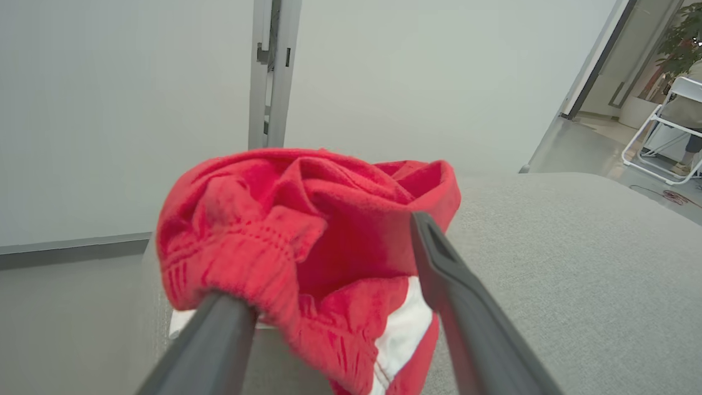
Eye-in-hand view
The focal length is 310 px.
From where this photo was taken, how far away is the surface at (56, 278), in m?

0.589

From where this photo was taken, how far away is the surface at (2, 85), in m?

0.425

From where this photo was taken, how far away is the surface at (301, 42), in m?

0.593

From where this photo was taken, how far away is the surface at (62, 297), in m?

0.561

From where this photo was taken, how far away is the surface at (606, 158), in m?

2.713

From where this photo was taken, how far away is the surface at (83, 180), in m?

0.554

